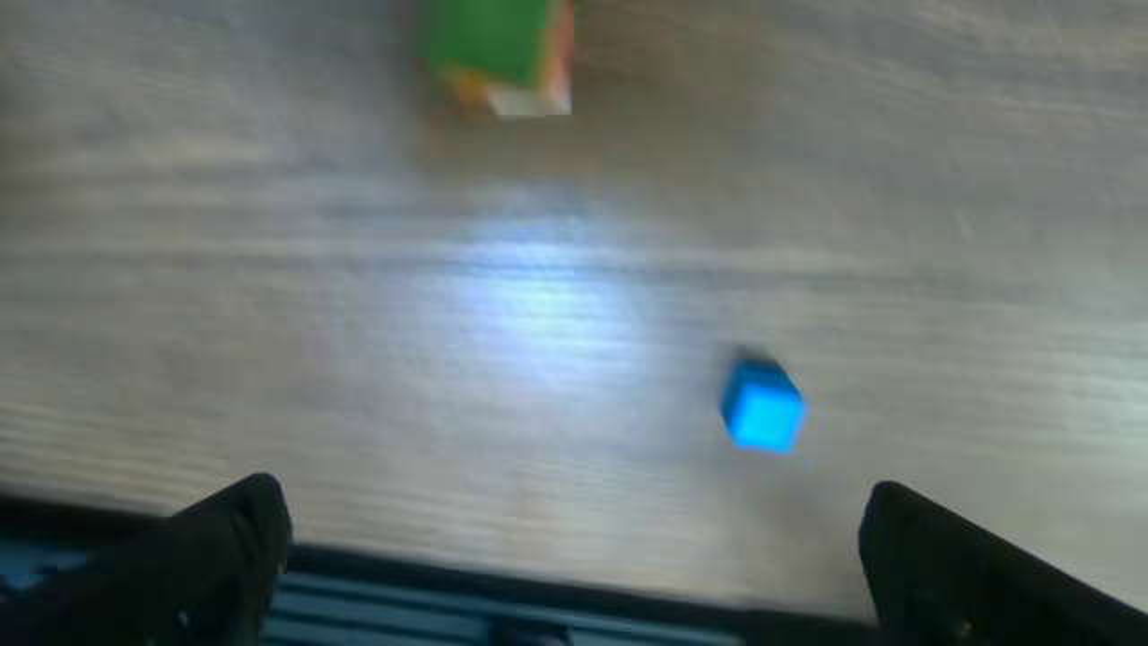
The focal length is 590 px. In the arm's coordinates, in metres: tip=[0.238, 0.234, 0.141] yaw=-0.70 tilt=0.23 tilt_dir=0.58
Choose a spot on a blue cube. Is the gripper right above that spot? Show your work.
Blue cube: at (763, 406)
Where the gripper would land: (577, 259)
Offset right in the picture ≈ 0.073 m
Offset up in the picture ≈ -0.055 m
Picture right, in the arm's axes = (cos(yaw), sin(yaw)) = (cos(-0.70), sin(-0.70)) = (0.765, -0.644)
Picture up, in the arm's axes = (-sin(yaw), cos(yaw)) = (0.644, 0.765)
Move = offset right × picture right + offset up × picture up = 0.073 × (0.765, -0.644) + (-0.055) × (0.644, 0.765) = (0.020, -0.089) m
Goal = tip + move = (0.238, 0.234) + (0.020, -0.089) = (0.258, 0.145) m
Length of the move = √(0.020² + (-0.089)²) = 0.091 m
Lined up (within 0.02 m)? 0.091 ≥ 0.02, so no
